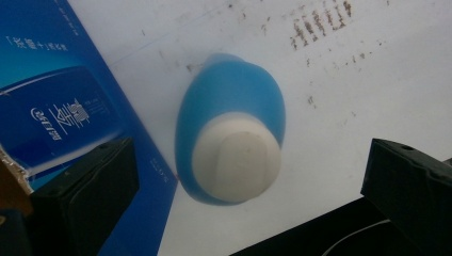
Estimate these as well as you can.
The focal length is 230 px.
> Treating the picture as a map oriented with south at the top, which is further south: the blue bottle @ (231, 118) or the white cap @ (236, 157)?
the blue bottle
> If y coordinates were measured upward from the bottom edge of the photo, which of the blue bottle @ (231, 118) or the white cap @ (236, 157) would have the smaller y?
the white cap
